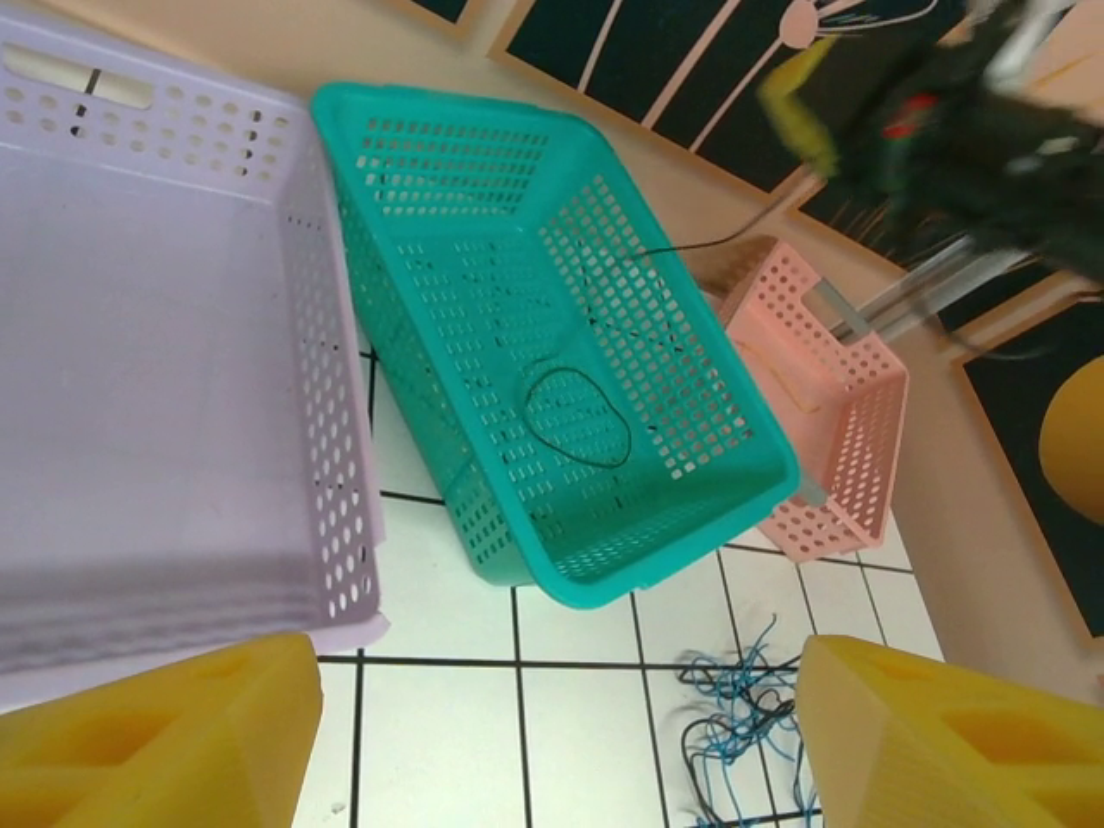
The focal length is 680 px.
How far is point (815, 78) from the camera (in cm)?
32.3
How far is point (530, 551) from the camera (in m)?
0.33
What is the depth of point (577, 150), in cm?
56.7
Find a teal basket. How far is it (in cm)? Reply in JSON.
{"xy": [599, 439], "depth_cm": 54.7}
